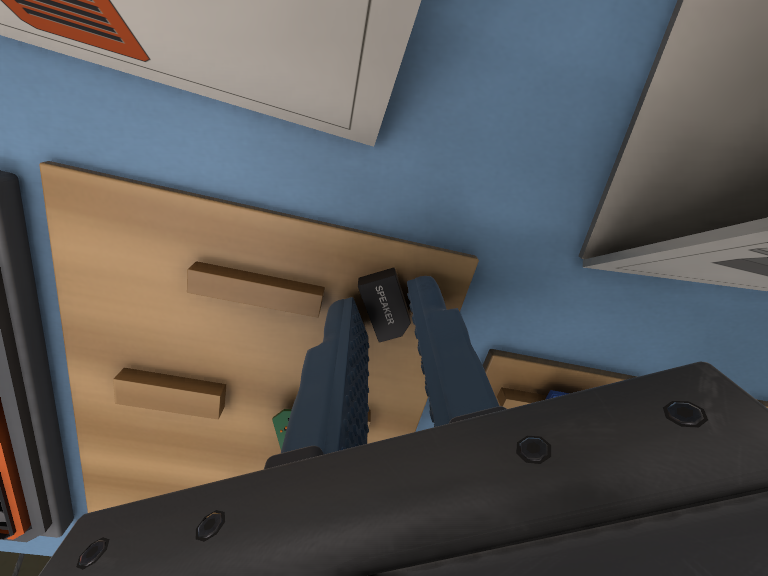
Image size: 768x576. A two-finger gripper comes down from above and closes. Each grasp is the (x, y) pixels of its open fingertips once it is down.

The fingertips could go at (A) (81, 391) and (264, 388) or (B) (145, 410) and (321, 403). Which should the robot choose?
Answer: A

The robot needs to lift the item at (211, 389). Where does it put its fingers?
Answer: [[174, 356], [174, 420]]

